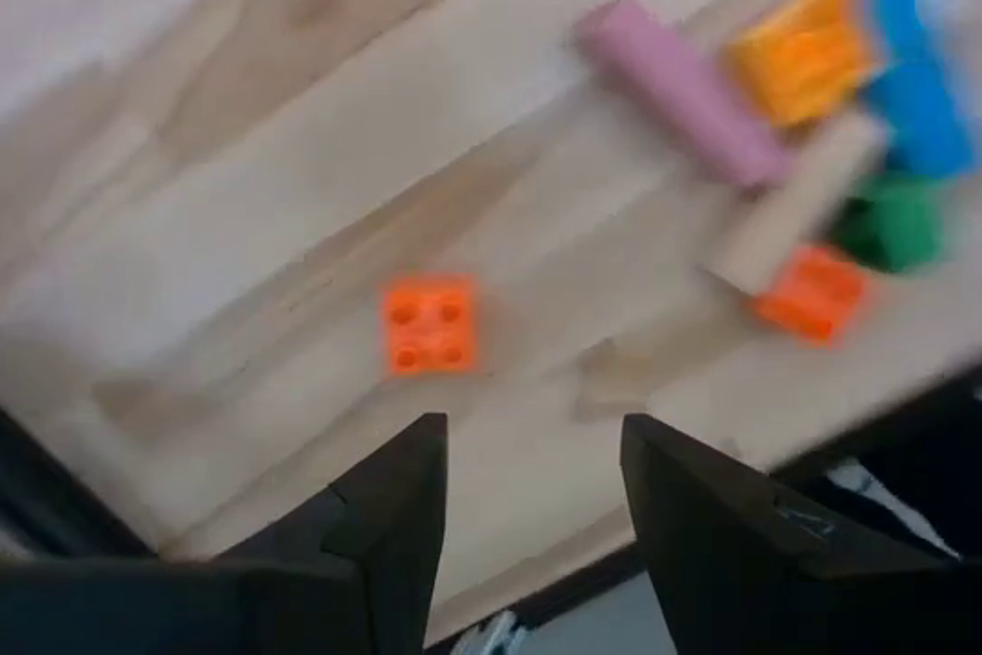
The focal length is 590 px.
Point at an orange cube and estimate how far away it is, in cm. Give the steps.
Location: (430, 328)
Endpoints: (382, 326), (475, 323)
Apparent size = √((475 − 382)² + (326 − 323)²) = 93 px
Actual size ≈ 3.3 cm
Depth = focal length × actual size / apparent size = 590 × 3.3 / 93 = 20.9 cm
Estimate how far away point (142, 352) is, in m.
0.224
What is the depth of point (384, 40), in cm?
19.3
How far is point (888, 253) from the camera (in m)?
0.204
